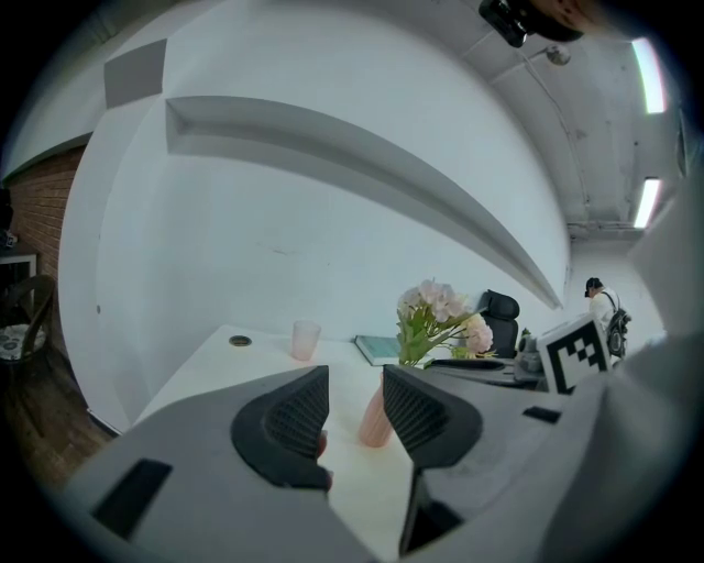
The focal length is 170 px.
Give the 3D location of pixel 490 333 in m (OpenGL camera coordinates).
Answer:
(0.193, -0.074, -0.190)

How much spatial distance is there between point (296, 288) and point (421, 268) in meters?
0.539

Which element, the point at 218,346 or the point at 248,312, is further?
the point at 248,312

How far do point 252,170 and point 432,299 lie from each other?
0.665 metres

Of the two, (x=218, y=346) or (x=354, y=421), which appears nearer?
(x=354, y=421)

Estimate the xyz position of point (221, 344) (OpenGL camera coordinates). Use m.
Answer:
(-0.364, -0.176, -0.372)

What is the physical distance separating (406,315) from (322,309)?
42.2cm

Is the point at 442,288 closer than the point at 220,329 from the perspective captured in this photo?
Yes

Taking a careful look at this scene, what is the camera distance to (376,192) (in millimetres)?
612

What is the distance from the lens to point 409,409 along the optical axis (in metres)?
0.073

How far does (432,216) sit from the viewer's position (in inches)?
27.97

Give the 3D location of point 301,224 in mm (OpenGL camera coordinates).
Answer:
(-177, 195, -543)

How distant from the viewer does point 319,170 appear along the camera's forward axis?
53.5 cm

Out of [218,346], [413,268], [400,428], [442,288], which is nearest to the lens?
[400,428]

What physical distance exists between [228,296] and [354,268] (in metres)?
0.464

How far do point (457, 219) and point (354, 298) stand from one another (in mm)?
683

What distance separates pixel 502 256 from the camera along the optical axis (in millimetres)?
951

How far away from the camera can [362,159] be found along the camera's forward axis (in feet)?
1.878

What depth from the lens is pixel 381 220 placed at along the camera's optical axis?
0.632 m

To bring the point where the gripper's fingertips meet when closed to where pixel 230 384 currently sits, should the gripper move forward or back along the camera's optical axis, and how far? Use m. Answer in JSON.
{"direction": "forward", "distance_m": 0.149}

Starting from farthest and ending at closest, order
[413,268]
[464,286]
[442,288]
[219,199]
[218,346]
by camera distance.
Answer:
1. [464,286]
2. [413,268]
3. [219,199]
4. [218,346]
5. [442,288]

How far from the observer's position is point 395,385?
9.0 cm

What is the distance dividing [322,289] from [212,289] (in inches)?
15.40

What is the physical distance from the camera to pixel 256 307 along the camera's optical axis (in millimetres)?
525

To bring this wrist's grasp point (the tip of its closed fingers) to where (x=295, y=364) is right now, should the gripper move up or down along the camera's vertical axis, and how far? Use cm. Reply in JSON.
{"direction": "down", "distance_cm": 17.1}

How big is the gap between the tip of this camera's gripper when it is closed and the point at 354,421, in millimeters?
264

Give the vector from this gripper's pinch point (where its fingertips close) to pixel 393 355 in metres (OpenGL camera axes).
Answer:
(0.130, -0.205, -0.427)
